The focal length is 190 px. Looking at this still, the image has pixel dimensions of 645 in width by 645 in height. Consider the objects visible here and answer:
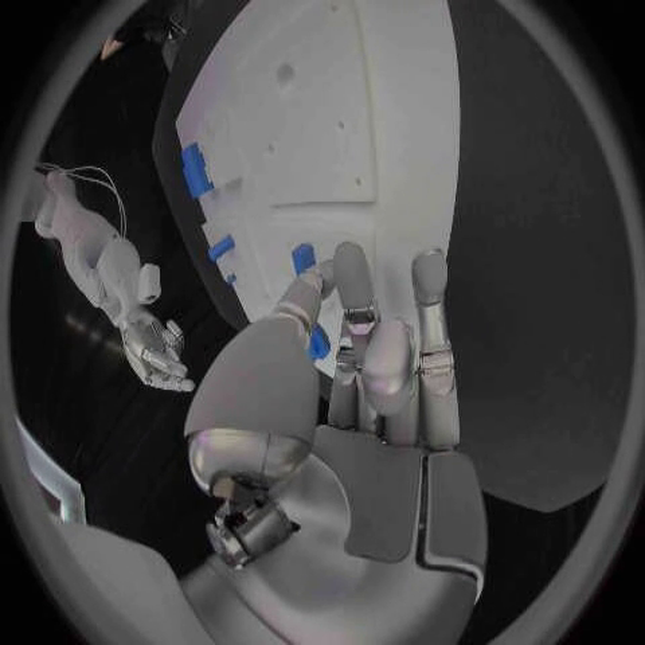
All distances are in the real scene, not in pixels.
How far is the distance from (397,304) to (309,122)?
129mm

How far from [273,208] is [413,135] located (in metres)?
0.137

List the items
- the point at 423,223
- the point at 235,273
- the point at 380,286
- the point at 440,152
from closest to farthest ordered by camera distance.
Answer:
1. the point at 440,152
2. the point at 423,223
3. the point at 380,286
4. the point at 235,273

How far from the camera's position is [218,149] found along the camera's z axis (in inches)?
5.86

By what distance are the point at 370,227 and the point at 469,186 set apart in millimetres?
69

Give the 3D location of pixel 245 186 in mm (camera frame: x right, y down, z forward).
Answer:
(-88, -122, 170)

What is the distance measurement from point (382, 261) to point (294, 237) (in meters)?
0.088

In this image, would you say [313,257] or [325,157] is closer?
[325,157]

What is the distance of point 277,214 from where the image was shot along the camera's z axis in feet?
0.549

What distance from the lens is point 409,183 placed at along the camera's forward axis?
0.294ft

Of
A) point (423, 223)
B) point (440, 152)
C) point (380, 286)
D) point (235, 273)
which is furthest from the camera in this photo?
point (235, 273)

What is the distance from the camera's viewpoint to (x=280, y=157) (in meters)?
0.124

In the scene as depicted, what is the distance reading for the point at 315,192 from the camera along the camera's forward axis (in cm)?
12.5

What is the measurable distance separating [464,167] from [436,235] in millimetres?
38

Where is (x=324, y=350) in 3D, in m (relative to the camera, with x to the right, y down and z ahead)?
(0.000, 0.028, 0.242)

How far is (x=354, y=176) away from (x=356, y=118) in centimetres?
3.0

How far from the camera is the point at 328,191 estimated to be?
11.8 cm

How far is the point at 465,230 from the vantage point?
0.274 ft

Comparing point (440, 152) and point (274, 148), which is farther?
point (274, 148)

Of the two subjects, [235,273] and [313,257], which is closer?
[313,257]

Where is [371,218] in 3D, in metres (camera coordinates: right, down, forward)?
(0.033, -0.058, 0.117)

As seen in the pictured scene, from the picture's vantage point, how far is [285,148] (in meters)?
0.115

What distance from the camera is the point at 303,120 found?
0.312 feet
